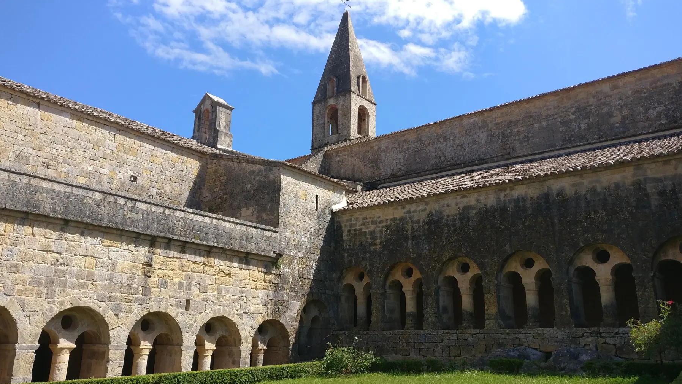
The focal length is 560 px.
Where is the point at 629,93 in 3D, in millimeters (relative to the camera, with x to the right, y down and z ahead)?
(9378, -3215, 18179)

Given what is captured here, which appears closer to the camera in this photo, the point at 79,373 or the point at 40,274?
the point at 40,274

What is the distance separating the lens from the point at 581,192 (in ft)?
45.6

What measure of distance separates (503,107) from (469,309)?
8571 mm

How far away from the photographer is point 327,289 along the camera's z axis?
17.7 m

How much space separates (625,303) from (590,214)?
3641mm

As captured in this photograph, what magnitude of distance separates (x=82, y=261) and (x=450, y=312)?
9.91m

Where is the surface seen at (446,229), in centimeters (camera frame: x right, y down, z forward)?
(303, 108, 1603)

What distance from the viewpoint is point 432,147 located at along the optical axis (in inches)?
879

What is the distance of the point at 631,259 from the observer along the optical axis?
12.9 m

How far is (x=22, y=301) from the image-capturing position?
10.9 m

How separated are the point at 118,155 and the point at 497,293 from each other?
38.4 feet

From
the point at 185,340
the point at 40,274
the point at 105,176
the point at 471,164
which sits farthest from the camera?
the point at 471,164

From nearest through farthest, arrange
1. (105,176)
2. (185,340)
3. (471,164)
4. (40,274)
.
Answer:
(40,274) < (185,340) < (105,176) < (471,164)

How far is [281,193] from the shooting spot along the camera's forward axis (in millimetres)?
16715

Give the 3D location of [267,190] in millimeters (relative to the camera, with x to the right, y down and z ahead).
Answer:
(-2258, -59, 17058)

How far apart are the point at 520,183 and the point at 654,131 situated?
5.80 meters

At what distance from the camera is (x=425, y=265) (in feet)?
53.3

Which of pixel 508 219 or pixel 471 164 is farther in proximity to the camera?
pixel 471 164

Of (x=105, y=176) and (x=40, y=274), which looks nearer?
(x=40, y=274)

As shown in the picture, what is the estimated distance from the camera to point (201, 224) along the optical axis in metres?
14.5

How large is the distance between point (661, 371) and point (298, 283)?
31.5ft

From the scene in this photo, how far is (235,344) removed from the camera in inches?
592
